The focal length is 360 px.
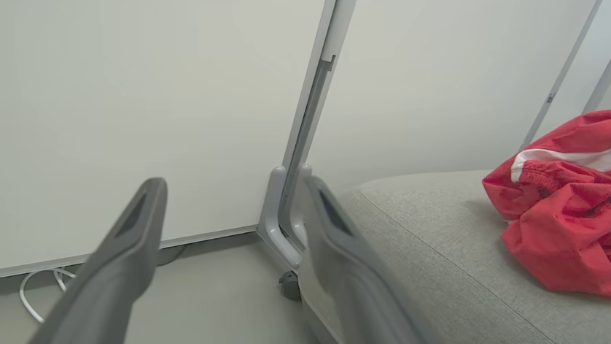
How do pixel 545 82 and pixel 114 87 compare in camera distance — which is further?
pixel 545 82

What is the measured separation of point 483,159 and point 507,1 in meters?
0.580

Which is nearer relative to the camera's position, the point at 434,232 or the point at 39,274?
the point at 434,232

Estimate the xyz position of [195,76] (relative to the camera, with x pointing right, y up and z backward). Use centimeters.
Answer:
(-19.2, 16.8, -59.6)

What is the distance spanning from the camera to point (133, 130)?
57.2 cm

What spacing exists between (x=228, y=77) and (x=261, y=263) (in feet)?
1.521

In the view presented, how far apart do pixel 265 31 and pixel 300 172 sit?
0.355 metres

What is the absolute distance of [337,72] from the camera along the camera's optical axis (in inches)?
31.13

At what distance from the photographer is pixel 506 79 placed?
1216 mm

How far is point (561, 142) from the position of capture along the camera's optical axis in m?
0.484

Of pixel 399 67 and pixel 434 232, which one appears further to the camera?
pixel 399 67

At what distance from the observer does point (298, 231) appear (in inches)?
35.44

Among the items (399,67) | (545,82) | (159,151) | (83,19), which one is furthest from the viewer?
(545,82)

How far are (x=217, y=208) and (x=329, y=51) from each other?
0.414 metres

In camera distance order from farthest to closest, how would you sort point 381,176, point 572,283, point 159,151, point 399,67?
point 381,176
point 399,67
point 159,151
point 572,283

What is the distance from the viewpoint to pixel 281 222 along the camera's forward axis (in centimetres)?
94.2

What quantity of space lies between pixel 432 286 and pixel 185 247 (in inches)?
23.03

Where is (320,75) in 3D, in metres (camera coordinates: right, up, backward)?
(0.031, 0.207, -0.771)

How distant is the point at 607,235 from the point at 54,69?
72.5cm

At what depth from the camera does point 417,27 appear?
2.832 ft

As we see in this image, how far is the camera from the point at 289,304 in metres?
0.778

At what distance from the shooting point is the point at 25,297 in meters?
0.583

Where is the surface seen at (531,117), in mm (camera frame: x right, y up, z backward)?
(844, 206, -1472)
